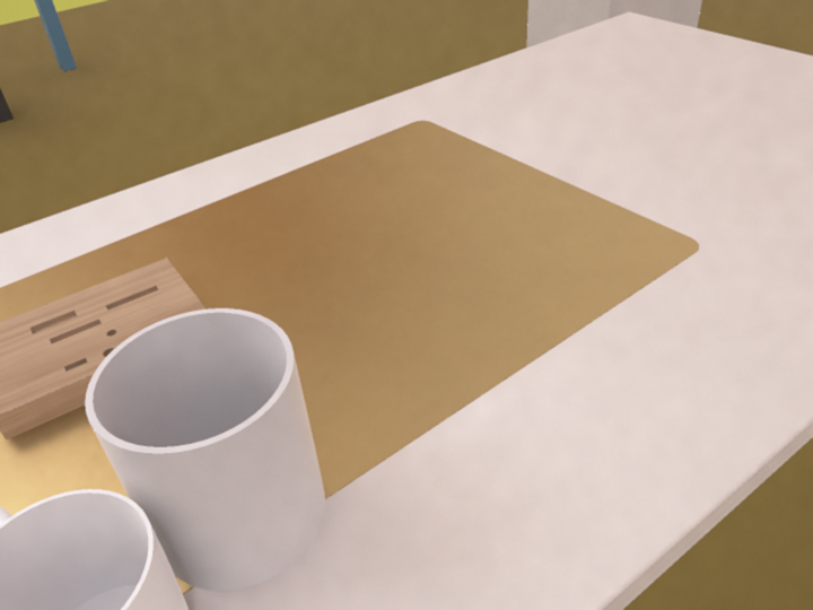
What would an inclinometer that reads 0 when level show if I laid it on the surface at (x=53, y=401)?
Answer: 90°
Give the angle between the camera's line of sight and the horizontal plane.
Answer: 38°
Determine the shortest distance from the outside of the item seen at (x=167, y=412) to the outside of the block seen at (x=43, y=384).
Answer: 10 cm
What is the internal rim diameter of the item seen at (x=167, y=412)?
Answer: 10 cm
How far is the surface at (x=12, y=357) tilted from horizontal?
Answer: 0°
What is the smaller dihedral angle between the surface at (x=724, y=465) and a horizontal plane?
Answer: 0°
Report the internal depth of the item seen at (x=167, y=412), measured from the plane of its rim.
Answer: 11 cm
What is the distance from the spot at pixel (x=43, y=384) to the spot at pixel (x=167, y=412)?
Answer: 14 cm
